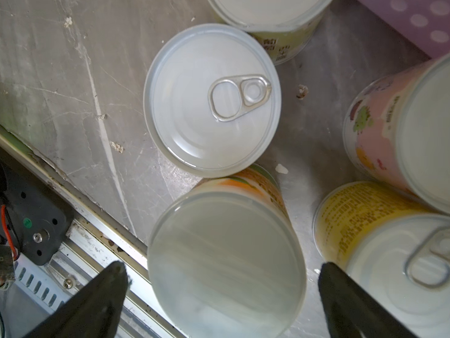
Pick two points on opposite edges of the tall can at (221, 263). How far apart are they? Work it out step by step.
Real size ≈ 7.2 cm
Edges: (153, 287), (297, 238)
Size in the image = √((297 − 153)² + (287 − 238)²) = 152 px
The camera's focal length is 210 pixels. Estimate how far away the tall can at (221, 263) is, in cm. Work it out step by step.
Distance = focal length × real size ÷ size in the image = 210 × 7.2 ÷ 152 = 9.9 cm
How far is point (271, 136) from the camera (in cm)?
10.8
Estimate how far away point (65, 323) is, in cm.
6.4
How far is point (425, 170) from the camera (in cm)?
9.8
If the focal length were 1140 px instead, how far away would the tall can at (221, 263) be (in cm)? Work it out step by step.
Distance = focal length × real size ÷ size in the image = 1140 × 7.2 ÷ 152 = 54.0 cm
